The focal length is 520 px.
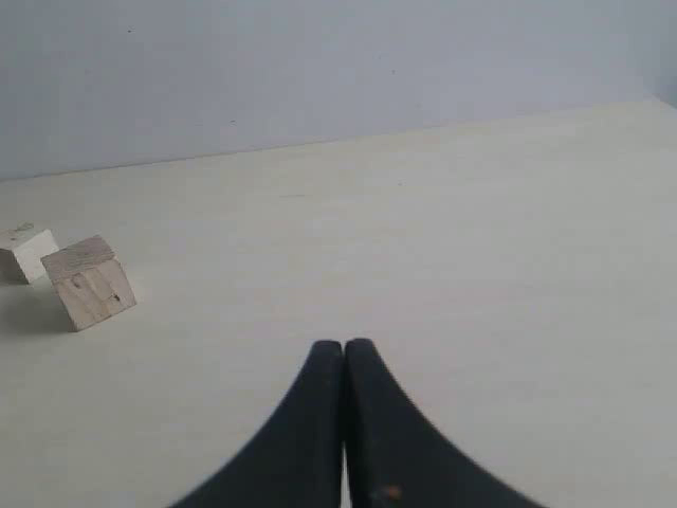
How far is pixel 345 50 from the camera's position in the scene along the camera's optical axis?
630 millimetres

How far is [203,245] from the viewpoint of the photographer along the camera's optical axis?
1.671 feet

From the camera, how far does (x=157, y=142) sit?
27.12 inches

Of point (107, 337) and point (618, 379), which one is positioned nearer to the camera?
point (618, 379)

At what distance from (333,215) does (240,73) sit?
9.48 inches

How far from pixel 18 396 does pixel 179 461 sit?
146mm

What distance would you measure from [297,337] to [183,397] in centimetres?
8.8

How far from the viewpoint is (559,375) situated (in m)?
0.329

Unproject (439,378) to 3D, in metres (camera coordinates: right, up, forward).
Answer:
(0.067, -0.093, 0.338)

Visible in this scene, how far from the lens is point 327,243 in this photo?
48.4cm

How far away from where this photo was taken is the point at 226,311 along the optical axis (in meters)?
0.419

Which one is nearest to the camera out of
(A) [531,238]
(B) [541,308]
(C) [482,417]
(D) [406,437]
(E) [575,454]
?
(D) [406,437]

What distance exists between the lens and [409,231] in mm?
487

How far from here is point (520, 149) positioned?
60.7 cm

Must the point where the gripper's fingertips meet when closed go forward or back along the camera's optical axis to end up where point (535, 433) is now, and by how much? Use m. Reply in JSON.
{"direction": "forward", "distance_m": 0.177}

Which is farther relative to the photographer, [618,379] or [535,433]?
[618,379]

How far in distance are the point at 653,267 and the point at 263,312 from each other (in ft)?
0.994

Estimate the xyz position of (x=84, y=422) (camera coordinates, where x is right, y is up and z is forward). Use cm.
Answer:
(-16.4, -12.3, 34.3)

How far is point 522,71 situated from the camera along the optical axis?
2.133ft

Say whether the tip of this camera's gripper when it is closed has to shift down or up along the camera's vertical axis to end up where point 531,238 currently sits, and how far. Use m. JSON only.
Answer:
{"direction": "up", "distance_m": 0.030}

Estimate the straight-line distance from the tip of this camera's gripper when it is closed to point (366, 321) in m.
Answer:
0.273

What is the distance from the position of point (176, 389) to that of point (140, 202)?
307 mm

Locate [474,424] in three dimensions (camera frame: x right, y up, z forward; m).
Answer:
(0.081, -0.111, 0.306)

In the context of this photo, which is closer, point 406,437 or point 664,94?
point 406,437

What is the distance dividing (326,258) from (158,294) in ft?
0.485

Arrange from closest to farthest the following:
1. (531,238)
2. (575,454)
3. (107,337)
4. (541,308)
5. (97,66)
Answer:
1. (575,454)
2. (541,308)
3. (107,337)
4. (531,238)
5. (97,66)

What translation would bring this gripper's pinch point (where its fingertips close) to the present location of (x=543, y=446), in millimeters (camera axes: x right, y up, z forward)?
(113, -83, 170)
